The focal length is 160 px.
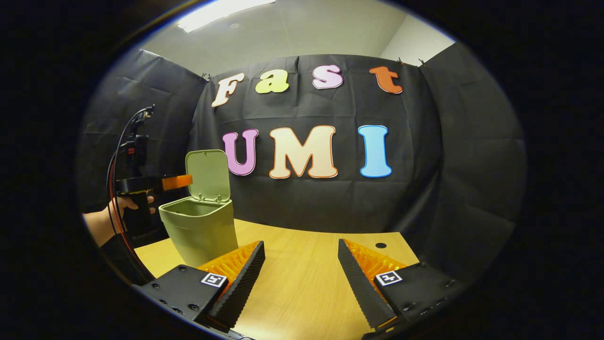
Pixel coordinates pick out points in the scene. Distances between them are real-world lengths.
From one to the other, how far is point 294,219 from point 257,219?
0.727 ft

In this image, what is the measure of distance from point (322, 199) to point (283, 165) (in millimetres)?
279

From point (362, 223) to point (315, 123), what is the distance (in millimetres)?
647

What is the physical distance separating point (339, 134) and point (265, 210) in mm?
614

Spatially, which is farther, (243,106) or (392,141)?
(243,106)

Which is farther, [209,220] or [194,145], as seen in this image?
[194,145]

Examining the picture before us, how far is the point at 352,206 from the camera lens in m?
0.715

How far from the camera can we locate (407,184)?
25.29 inches

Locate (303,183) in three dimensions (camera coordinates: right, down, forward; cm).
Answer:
(0.5, 5.7, 76.8)

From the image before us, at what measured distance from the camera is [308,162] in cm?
76.8

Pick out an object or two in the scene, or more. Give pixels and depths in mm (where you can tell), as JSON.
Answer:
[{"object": "cable", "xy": [113, 159]}, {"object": "bin", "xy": [201, 232], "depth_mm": 300}, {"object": "wooden table", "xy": [302, 283], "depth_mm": 358}]

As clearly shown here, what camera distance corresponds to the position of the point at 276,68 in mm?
861

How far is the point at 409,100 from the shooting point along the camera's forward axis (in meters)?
0.645

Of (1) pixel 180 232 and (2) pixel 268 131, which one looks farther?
(2) pixel 268 131

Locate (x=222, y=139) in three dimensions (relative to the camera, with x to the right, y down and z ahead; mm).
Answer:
(-529, -257, 880)

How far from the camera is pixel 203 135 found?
0.929 meters

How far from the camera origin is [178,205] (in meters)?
0.397

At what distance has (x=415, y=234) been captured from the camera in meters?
0.636
